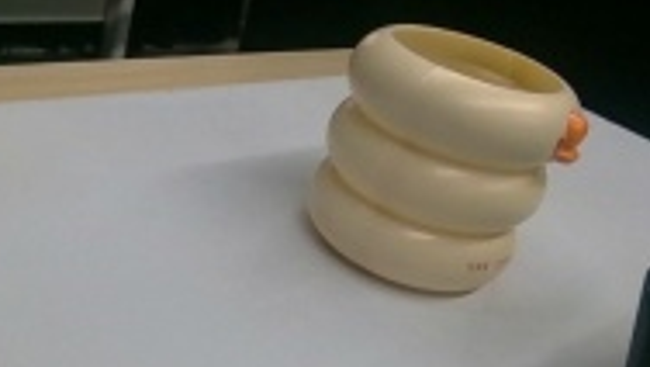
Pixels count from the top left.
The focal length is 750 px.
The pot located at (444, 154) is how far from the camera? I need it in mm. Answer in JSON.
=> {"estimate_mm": 325}
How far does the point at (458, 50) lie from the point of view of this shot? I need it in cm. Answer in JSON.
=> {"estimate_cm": 39.2}
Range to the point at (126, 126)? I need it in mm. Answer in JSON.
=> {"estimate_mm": 419}
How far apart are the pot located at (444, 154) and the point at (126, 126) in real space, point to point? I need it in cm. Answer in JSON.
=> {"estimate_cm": 18.7}
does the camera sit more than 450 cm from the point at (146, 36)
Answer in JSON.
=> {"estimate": false}
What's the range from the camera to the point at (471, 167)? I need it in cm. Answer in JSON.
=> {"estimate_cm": 32.7}
